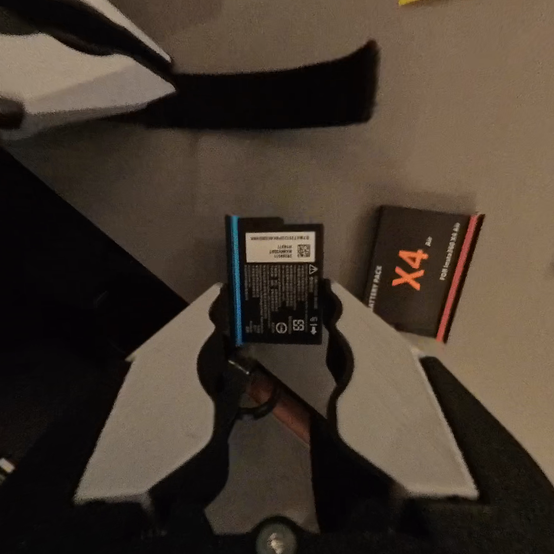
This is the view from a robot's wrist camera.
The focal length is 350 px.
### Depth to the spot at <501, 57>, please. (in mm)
144 mm

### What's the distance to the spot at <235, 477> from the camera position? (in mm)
203 mm

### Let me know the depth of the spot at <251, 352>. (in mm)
182 mm

